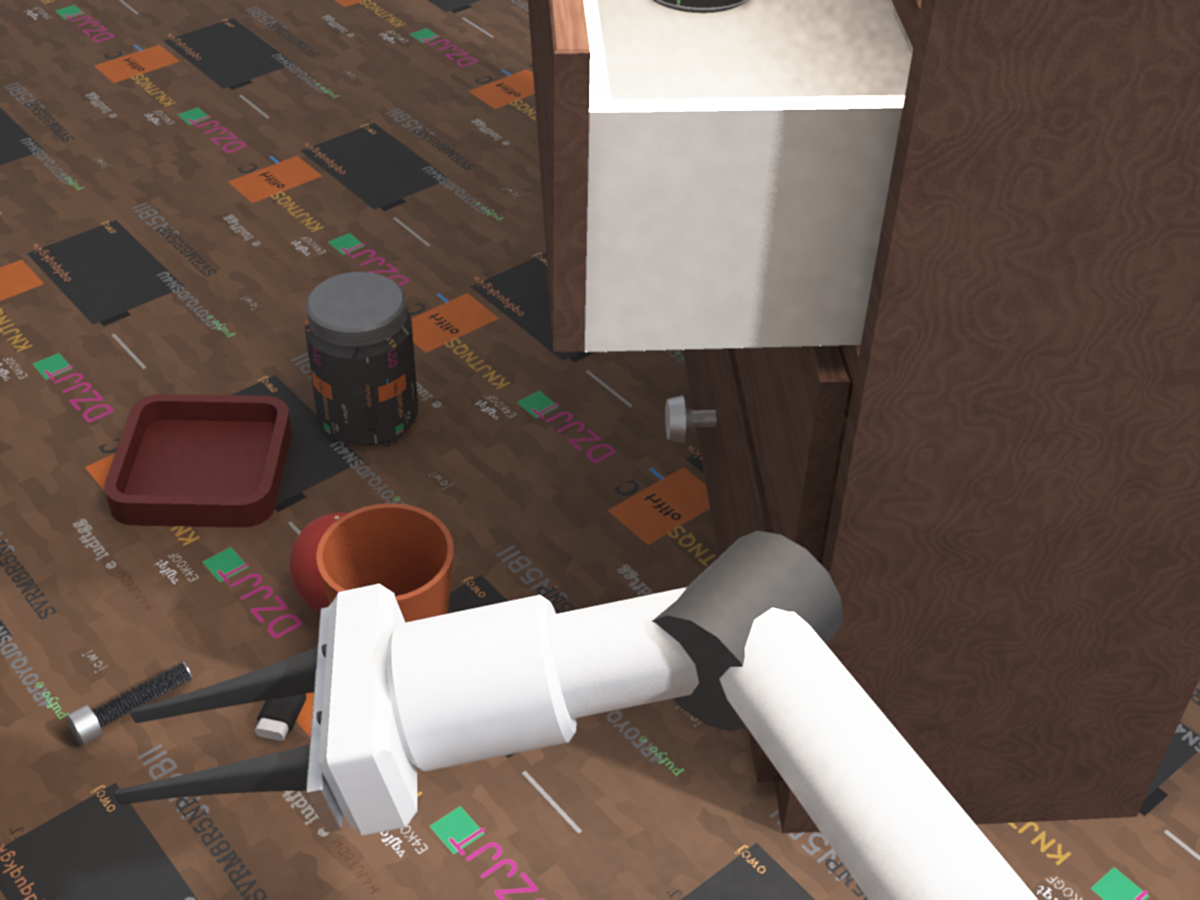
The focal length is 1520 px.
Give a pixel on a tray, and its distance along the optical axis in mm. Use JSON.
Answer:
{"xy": [199, 461], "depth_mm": 968}

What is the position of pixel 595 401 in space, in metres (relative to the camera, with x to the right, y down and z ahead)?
(-0.003, -0.033, 1.024)

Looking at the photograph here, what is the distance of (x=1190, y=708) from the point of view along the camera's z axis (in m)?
0.844

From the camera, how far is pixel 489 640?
0.555 meters

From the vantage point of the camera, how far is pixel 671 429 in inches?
34.76

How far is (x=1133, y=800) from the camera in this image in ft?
2.560

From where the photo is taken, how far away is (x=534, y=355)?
3.474ft

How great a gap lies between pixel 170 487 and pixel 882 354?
53.9 centimetres

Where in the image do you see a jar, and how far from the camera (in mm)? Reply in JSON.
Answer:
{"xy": [361, 358], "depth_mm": 931}

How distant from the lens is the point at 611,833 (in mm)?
777

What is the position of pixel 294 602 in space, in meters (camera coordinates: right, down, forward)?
(-0.178, 0.089, 0.887)

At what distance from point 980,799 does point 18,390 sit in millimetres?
669

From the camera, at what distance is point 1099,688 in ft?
2.343

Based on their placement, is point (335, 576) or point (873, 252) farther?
point (335, 576)

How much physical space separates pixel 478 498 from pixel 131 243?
38.5 centimetres

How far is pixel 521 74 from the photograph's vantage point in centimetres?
134.8

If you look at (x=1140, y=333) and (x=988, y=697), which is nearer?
(x=1140, y=333)

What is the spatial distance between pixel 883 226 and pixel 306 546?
0.428 metres

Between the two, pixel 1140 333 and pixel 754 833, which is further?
pixel 754 833
